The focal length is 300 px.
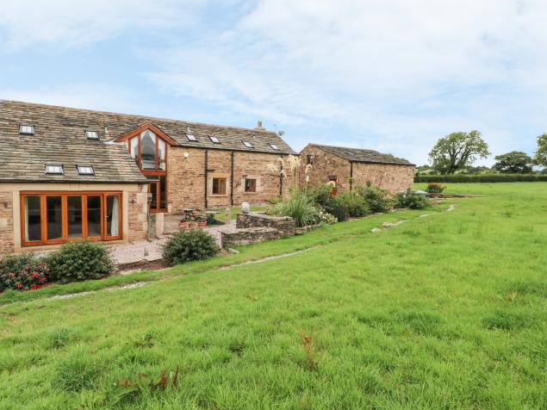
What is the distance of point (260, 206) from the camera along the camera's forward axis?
2472 cm

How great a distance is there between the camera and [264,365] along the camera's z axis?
3.01 meters

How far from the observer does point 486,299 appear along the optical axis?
4.55 m

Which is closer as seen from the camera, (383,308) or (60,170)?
(383,308)

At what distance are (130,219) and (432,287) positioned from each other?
12965 mm

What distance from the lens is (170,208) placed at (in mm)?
21931

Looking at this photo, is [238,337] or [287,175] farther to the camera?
[287,175]

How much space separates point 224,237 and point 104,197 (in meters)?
6.10

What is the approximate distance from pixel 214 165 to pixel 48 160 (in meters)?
11.6

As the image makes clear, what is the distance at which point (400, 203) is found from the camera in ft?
67.6

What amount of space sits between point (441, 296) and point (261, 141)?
23914 millimetres

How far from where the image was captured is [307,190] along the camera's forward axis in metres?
17.0

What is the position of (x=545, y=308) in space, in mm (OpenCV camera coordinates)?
(3663, 1394, 4058)

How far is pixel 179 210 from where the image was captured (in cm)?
2234

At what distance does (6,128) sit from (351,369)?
65.4ft

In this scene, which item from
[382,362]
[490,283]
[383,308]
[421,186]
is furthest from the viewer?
[421,186]

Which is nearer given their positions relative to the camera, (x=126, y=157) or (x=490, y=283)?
(x=490, y=283)

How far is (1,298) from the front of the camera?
7.23 metres

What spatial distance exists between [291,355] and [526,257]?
6.32 m

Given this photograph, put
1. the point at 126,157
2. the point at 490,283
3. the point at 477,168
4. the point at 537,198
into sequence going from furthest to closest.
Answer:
the point at 477,168
the point at 537,198
the point at 126,157
the point at 490,283

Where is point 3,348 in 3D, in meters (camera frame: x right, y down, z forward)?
(-3.64, 1.92, 4.05)

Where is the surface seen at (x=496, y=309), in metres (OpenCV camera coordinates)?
(3.04, 1.42, 4.11)

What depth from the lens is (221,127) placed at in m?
26.6
